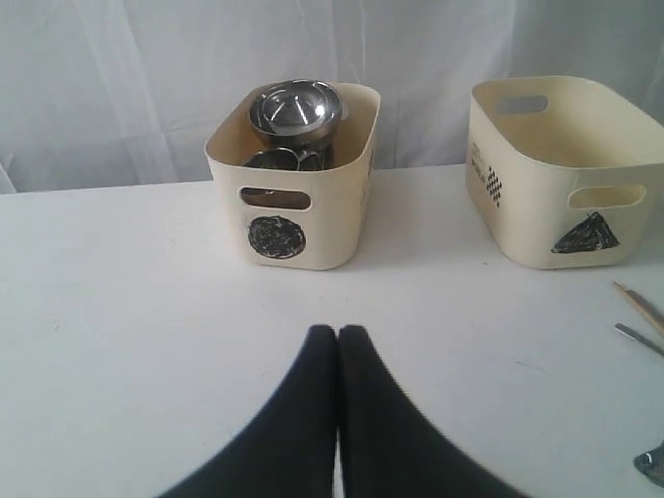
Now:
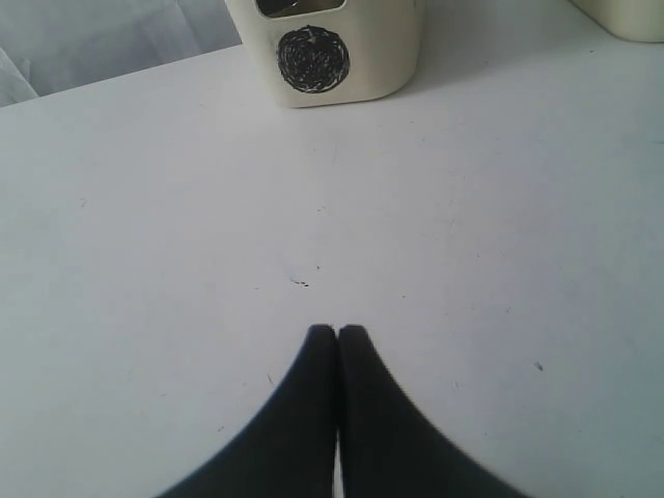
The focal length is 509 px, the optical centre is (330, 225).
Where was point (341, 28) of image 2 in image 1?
[304, 223]
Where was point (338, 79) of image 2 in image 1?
[294, 253]
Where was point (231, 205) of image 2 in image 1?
[192, 357]
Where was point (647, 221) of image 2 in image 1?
[501, 435]
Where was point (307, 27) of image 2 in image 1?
[277, 216]
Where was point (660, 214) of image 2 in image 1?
[510, 430]
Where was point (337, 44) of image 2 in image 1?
[298, 231]
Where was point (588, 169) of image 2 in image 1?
[469, 378]
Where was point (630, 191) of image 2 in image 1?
[493, 404]
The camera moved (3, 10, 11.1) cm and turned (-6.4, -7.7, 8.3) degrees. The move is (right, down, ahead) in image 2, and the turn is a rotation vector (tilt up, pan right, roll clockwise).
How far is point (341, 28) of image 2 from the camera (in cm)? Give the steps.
In image 1: (304, 223)
Lens distortion: small
With the camera's turn undone = (304, 223) rotated by (6.4, 7.7, -8.3) degrees = (368, 165)
Parallax in y = 165 - 28 = 137 px
Pixels from centre = 165 - 225 = -60 px
Depth = (focal length * move down - pixels from centre * move ahead) / parallax = (509 * 10 - (-60) * 11.1) / 137 = (5090 - (-666)) / 137 = 5756 / 137 = 42.0 cm
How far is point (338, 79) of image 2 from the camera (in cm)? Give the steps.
In image 1: (294, 253)
Lens distortion: small
With the camera's turn undone = (294, 253) rotated by (6.4, 7.7, -8.3) degrees = (363, 196)
Parallax in y = 196 - 79 = 117 px
Pixels from centre = 196 - 225 = -29 px
Depth = (focal length * move down - pixels from centre * move ahead) / parallax = (509 * 10 - (-29) * 11.1) / 117 = (5090 - (-321.9)) / 117 = 5411.9 / 117 = 46.3 cm
